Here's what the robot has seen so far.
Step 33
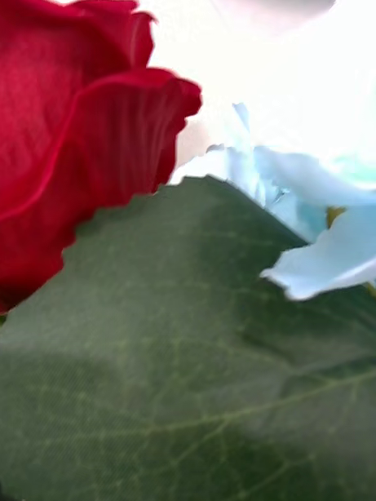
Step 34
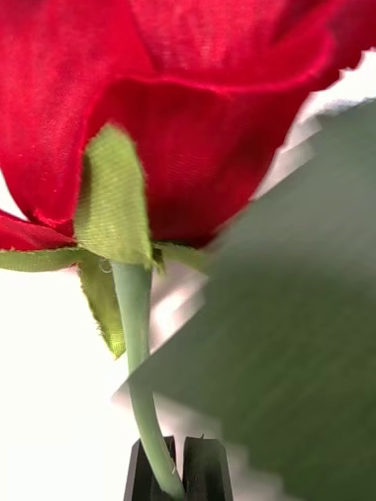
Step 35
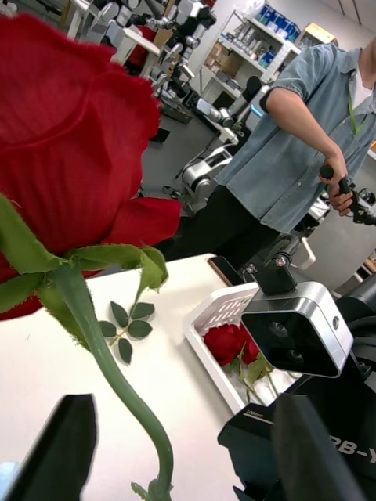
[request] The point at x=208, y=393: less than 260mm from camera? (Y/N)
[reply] N
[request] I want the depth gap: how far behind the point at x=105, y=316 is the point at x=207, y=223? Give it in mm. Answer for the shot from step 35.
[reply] 687mm.
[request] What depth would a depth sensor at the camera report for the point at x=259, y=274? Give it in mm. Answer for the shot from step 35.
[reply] I'd estimate 155mm.
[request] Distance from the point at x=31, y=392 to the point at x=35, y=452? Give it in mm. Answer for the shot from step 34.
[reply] About 19mm apart.
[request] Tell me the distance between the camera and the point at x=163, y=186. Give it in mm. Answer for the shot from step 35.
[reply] Depth: 3011mm.
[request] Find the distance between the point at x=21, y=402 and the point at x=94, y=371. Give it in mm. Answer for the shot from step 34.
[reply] Somewhere around 25mm.
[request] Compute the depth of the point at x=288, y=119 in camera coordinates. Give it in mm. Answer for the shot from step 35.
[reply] Roughly 932mm.
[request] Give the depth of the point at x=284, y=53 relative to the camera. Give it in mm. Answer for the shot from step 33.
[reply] The point at x=284, y=53 sits about 125mm away.
